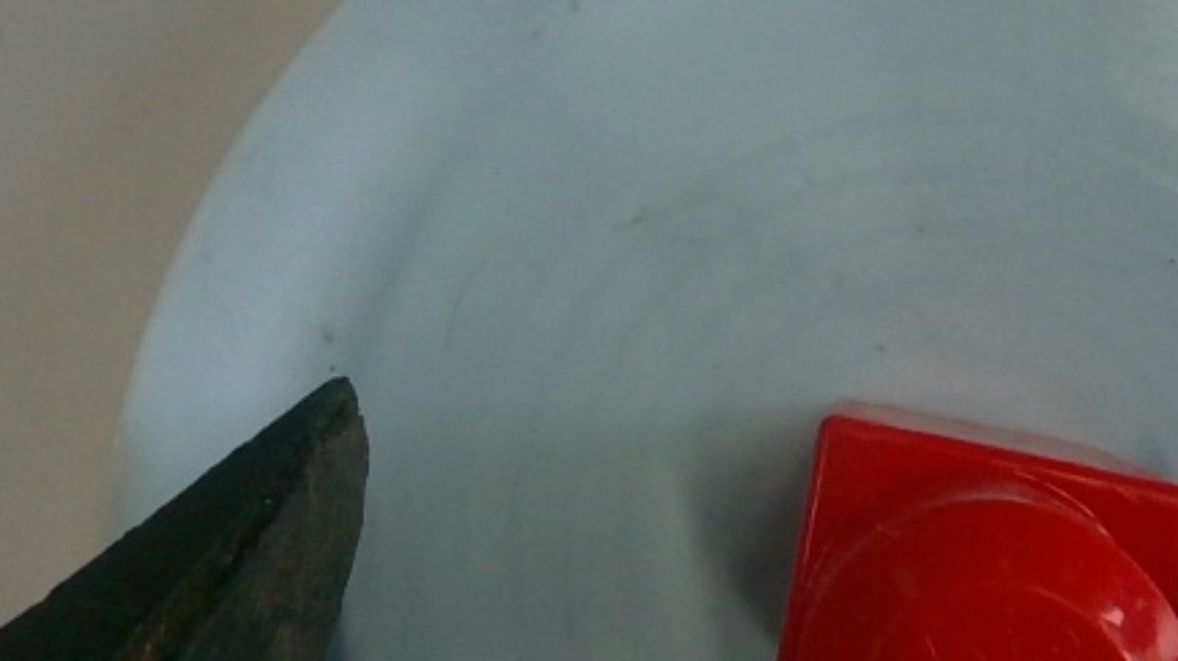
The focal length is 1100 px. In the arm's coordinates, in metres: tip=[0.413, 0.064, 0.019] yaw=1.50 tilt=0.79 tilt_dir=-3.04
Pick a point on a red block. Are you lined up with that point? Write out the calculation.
Red block: at (990, 645)
Spot straight below the gripper: (825, 429)
Error right in the image ≈ 0.014 m
Error up in the image ≈ -0.016 m
Image right, in the arm's axes = (cos(yaw), sin(yaw)) = (cos(1.50), sin(1.50)) = (0.071, 0.997)
Image up, in the arm's axes = (-sin(yaw), cos(yaw)) = (-0.997, 0.071)
Move = error right × image right + error up × image up = 0.014 × (0.071, 0.997) + (-0.016) × (-0.997, 0.071) = (0.017, 0.013) m
Goal = tip + move = (0.413, 0.064) + (0.017, 0.013) = (0.430, 0.077) m
Length of the move = √(0.017² + 0.013²) = 0.021 m
Lined up (within 0.02 m)? 0.021 ≥ 0.02, so no
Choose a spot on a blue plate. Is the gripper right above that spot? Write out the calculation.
Blue plate: at (649, 181)
Spot straight below the gripper: (825, 429)
Error right in the image ≈ -0.022 m
Error up in the image ≈ 0.029 m
Image right, in the arm's axes = (cos(yaw), sin(yaw)) = (cos(1.50), sin(1.50)) = (0.071, 0.997)
Image up, in the arm's axes = (-sin(yaw), cos(yaw)) = (-0.997, 0.071)
Move = error right × image right + error up × image up = -0.022 × (0.071, 0.997) + 0.029 × (-0.997, 0.071) = (-0.030, -0.020) m
Goal = tip + move = (0.413, 0.064) + (-0.030, -0.020) = (0.383, 0.044) m
Length of the move = √((-0.030)² + (-0.020)²) = 0.036 m
Lined up (within 0.02 m)? 0.036 ≥ 0.02, so no
